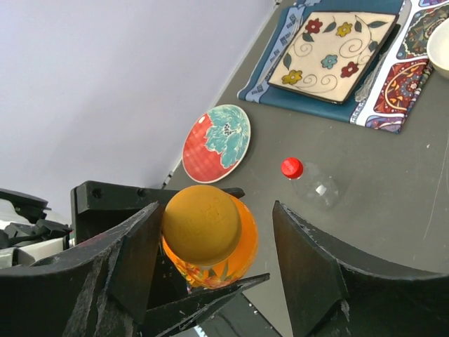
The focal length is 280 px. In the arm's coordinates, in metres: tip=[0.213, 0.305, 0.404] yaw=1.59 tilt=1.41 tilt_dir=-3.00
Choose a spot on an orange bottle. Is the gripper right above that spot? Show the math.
Orange bottle: at (209, 228)
Where the gripper would land: (217, 208)
Gap right in the picture ≈ 0.002 m
Gap up in the picture ≈ -0.014 m
Picture right, in the arm's axes = (cos(yaw), sin(yaw)) = (cos(1.59), sin(1.59)) = (-0.019, 1.000)
Picture up, in the arm's axes = (-sin(yaw), cos(yaw)) = (-1.000, -0.019)
Move = gap right * picture right + gap up * picture up = 0.002 * (-0.019, 1.000) + (-0.014) * (-1.000, -0.019) = (0.014, 0.002) m
Target = tip + move = (0.213, 0.305) + (0.014, 0.002) = (0.227, 0.307) m
Distance to move = sqrt(0.014^2 + 0.002^2) = 0.014 m
Lined up (within 0.02 m)? 0.014 < 0.02, so yes
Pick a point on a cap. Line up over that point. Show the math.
Cap: at (292, 168)
Where the gripper would land: (217, 208)
Gap right in the picture ≈ -0.034 m, after correcting for the viewing angle (in raw pixels, the point is right of the landing spot)
Gap up in the picture ≈ 0.137 m
Picture right, in the arm's axes = (cos(yaw), sin(yaw)) = (cos(1.59), sin(1.59)) = (-0.019, 1.000)
Picture up, in the arm's axes = (-sin(yaw), cos(yaw)) = (-1.000, -0.019)
Move = gap right * picture right + gap up * picture up = -0.034 * (-0.019, 1.000) + 0.137 * (-1.000, -0.019) = (-0.136, -0.037) m
Target = tip + move = (0.213, 0.305) + (-0.136, -0.037) = (0.077, 0.268) m
Distance to move = sqrt((-0.136)^2 + (-0.037)^2) = 0.141 m
Lined up before the move (within 0.02 m)? 0.141 >= 0.02, so no
